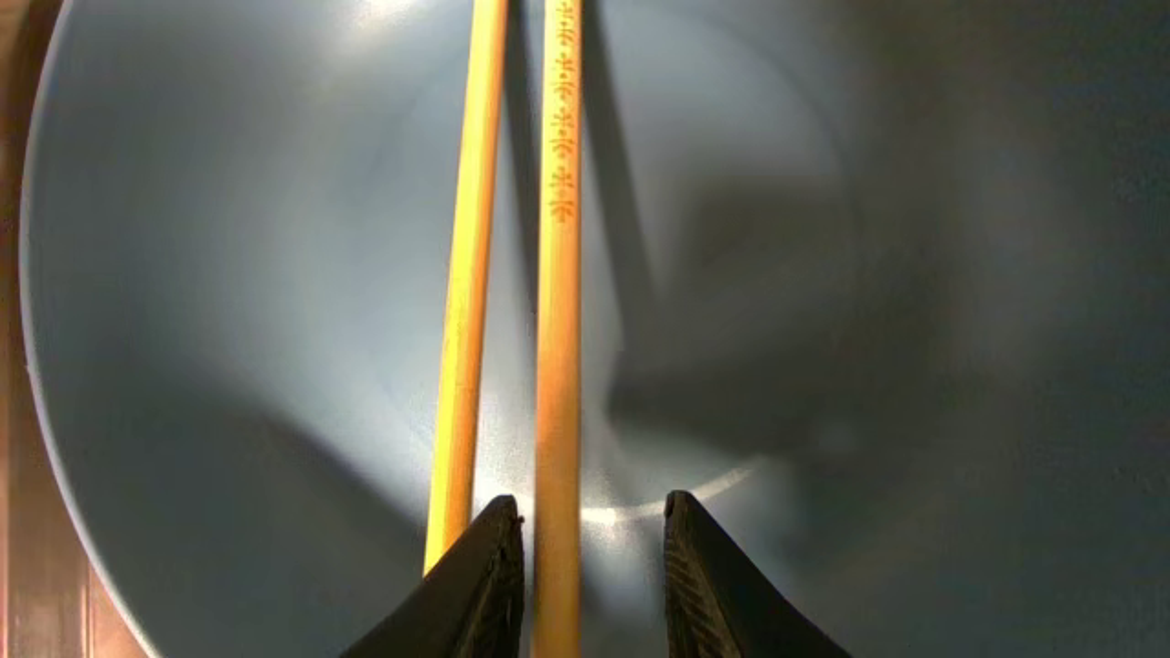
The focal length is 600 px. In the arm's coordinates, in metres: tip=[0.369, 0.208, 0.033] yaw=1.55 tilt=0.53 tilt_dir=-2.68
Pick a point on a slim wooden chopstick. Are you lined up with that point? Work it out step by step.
Slim wooden chopstick: pixel (457, 413)
Spot straight below the gripper: (578, 544)
Offset right in the picture ≈ -0.022 m
Offset up in the picture ≈ 0.021 m
Picture right, in the arm's axes = (cos(yaw), sin(yaw)) = (cos(1.55), sin(1.55)) = (0.021, 1.000)
Picture up, in the arm's axes = (-sin(yaw), cos(yaw)) = (-1.000, 0.021)
Move = offset right * picture right + offset up * picture up = -0.022 * (0.021, 1.000) + 0.021 * (-1.000, 0.021) = (-0.021, -0.022) m
Target = tip + move = (0.369, 0.208) + (-0.021, -0.022) = (0.348, 0.186) m
Length of the move = sqrt((-0.021)^2 + (-0.022)^2) = 0.030 m
Lined up (within 0.02 m)? 0.030 >= 0.02, so no
